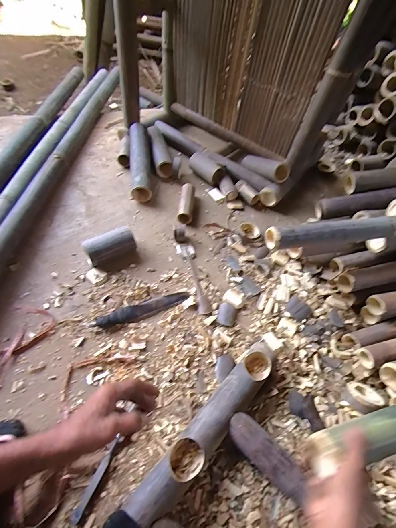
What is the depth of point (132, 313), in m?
0.721
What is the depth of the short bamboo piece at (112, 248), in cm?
81.3
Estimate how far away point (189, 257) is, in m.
0.799
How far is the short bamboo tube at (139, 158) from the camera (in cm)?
104.2
